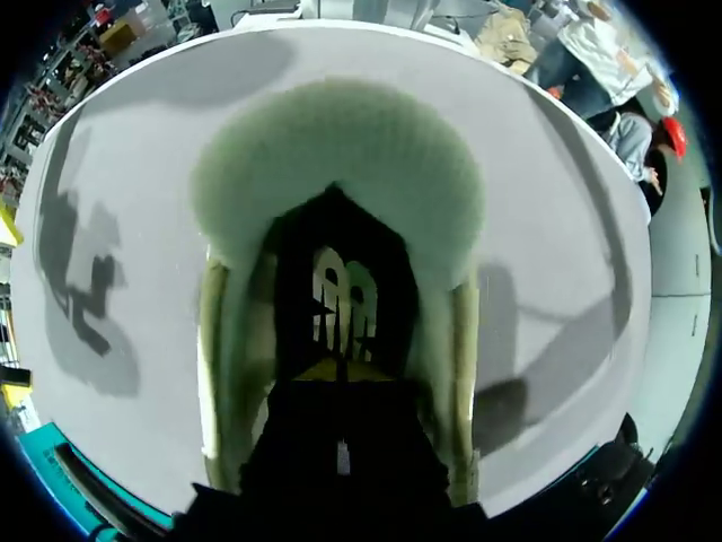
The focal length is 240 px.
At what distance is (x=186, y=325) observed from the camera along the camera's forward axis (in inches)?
4.98

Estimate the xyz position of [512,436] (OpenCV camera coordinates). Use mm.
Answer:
(153, 159, 147)

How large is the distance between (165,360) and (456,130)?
0.285m

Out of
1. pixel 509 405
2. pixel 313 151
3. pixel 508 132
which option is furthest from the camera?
pixel 508 132

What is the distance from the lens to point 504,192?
159 mm

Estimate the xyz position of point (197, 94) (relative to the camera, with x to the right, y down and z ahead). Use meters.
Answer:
(-0.141, -0.160, 0.137)

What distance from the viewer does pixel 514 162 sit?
0.164 metres

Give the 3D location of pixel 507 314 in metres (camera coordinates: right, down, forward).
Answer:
(0.116, 0.033, 0.151)

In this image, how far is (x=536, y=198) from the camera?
164 millimetres

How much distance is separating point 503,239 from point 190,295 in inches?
8.84

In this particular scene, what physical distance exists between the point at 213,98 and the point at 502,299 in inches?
11.21

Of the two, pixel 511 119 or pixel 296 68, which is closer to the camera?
pixel 296 68

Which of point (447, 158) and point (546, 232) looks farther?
point (546, 232)

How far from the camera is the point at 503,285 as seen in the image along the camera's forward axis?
0.498 feet

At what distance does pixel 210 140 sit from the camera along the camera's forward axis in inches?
5.36

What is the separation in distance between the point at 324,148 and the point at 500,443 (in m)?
0.272

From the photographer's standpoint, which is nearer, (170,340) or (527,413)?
(170,340)

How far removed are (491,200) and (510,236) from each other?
0.032 metres

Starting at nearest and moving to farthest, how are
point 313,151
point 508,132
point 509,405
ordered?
point 313,151, point 509,405, point 508,132

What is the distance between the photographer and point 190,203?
132mm

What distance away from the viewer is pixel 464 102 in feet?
0.538

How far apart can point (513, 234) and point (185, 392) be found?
0.898ft

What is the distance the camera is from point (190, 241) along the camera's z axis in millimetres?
130
